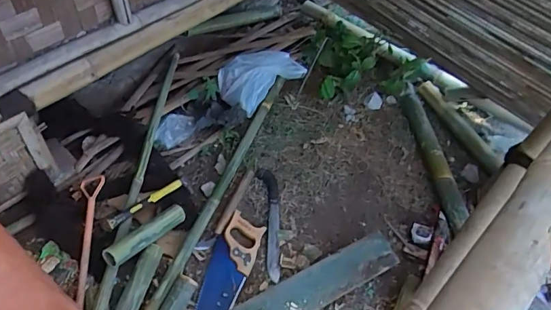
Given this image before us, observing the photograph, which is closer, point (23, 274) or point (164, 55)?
point (23, 274)

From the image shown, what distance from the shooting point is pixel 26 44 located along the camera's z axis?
1.130 m

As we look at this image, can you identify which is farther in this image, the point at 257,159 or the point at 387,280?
the point at 257,159

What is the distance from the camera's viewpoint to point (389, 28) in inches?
70.14

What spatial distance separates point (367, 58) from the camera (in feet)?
5.452

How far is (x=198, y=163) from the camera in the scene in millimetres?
1552

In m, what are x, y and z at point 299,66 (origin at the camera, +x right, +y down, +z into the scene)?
(0.094, -0.353, 1.704)

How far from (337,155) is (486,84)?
23.95 inches

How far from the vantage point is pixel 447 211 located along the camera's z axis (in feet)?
4.830

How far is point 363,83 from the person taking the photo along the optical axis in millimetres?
1859

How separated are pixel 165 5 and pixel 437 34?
99.2cm

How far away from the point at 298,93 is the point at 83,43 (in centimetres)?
85.2

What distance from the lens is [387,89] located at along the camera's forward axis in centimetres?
181.0

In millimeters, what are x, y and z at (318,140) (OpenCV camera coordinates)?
(159, -58, 1621)

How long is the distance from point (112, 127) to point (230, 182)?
1.618 ft

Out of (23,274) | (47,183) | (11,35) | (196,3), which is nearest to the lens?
(23,274)

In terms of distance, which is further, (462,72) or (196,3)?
(462,72)

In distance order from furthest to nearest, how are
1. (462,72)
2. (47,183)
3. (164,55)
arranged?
(164,55) → (462,72) → (47,183)

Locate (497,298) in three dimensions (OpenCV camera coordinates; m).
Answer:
(0.219, 0.142, 0.456)

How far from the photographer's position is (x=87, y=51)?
1.252 meters

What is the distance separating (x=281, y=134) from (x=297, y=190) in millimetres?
242

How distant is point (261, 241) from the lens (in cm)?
139.5

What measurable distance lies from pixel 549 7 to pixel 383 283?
945 millimetres
